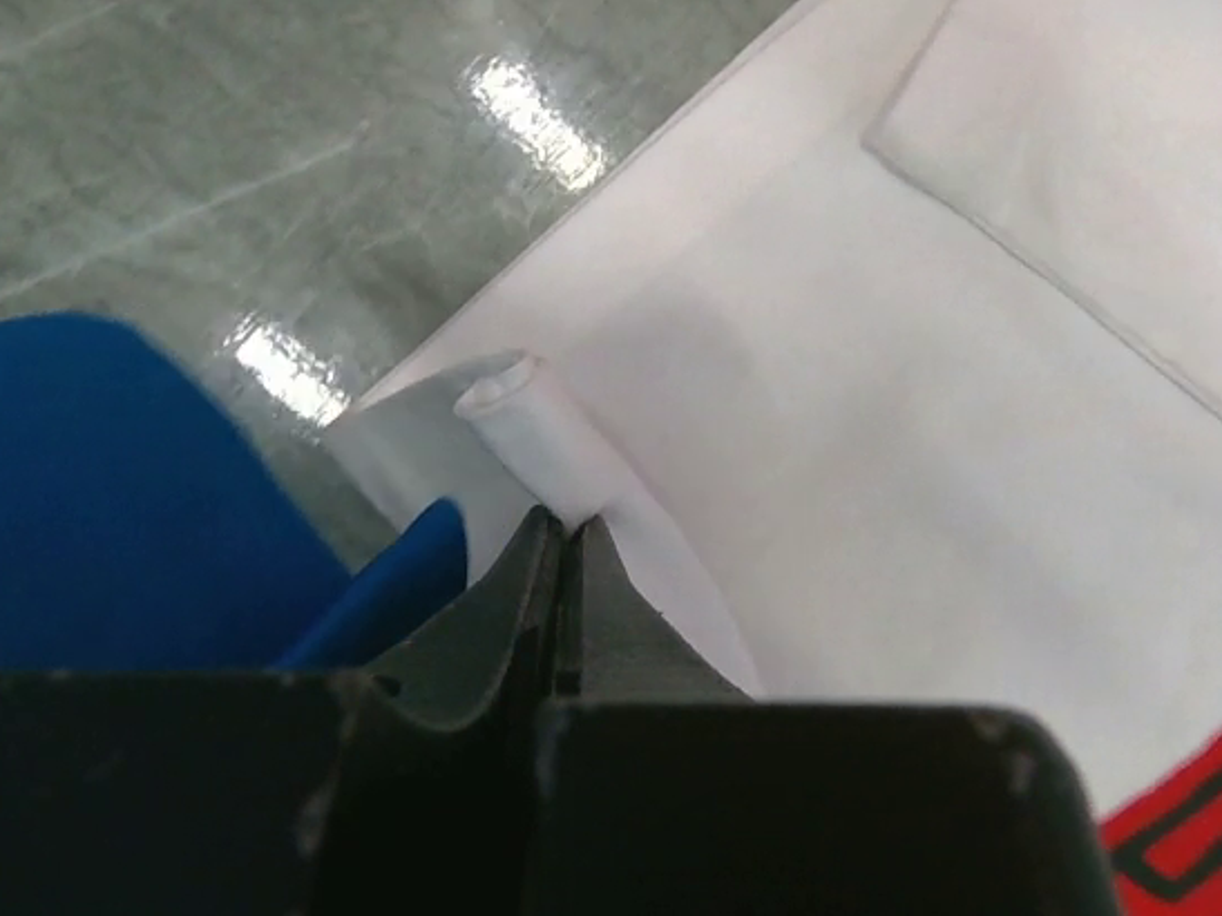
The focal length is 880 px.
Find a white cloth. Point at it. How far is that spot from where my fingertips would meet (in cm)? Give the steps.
Where the fingertips would meet: at (571, 529), depth ≈ 14.9 cm
White cloth: at (939, 492), depth ≈ 22.7 cm
Ahead = object depth - fingertip depth = 22.7 - 14.9 = 7.8 cm
Right of the fingertips ≈ 9.3 cm
Down from the fingertips ≈ 0.0 cm
Total distance = sqrt(ahead^2 + right^2 + down^2) = sqrt(7.8^2 + 9.3^2 + 0.0^2) = 12.1 cm
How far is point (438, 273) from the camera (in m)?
0.218
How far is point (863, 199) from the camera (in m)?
0.216
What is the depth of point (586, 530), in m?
0.133
